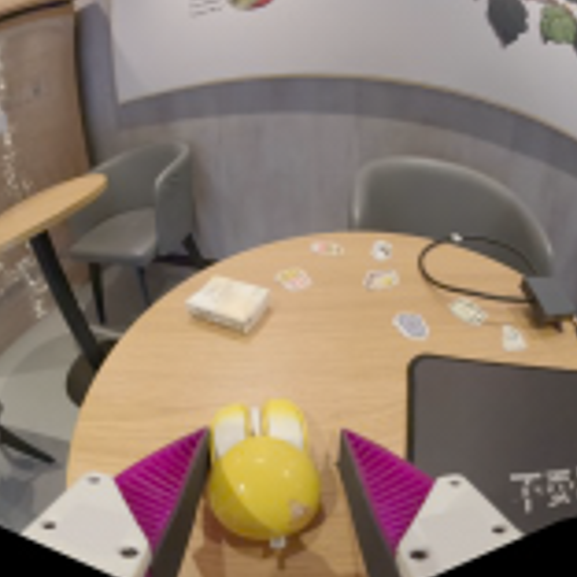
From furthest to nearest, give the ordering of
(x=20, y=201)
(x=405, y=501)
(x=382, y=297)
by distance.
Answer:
1. (x=20, y=201)
2. (x=382, y=297)
3. (x=405, y=501)

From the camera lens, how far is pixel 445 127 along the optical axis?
1012mm

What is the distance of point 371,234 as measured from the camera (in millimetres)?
442

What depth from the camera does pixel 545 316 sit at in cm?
25.6

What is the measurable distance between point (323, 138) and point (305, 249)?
99.7 cm

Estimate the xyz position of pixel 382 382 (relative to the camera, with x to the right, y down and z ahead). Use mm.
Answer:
(73, 71, 235)

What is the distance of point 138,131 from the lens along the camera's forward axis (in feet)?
4.74

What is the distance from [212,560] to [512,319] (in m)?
0.35

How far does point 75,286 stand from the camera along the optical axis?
1.75m

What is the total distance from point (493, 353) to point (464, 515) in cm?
22.9

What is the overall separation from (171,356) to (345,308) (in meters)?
0.17

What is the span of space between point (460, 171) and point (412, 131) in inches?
10.80

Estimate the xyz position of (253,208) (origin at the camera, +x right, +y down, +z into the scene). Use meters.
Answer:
(-0.166, -0.387, 1.531)

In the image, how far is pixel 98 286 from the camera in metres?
1.40

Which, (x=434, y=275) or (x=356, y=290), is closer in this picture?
(x=356, y=290)

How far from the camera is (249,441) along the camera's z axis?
0.14 m

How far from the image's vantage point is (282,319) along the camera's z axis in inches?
11.75

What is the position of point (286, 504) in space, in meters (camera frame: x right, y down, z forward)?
(0.000, 0.095, 0.120)

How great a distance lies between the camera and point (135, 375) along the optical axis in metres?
0.24

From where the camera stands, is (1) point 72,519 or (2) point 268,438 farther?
(2) point 268,438

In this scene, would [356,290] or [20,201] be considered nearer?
[356,290]

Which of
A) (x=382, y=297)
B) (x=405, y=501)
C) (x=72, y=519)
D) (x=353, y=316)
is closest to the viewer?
(x=72, y=519)

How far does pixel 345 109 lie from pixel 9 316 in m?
2.01
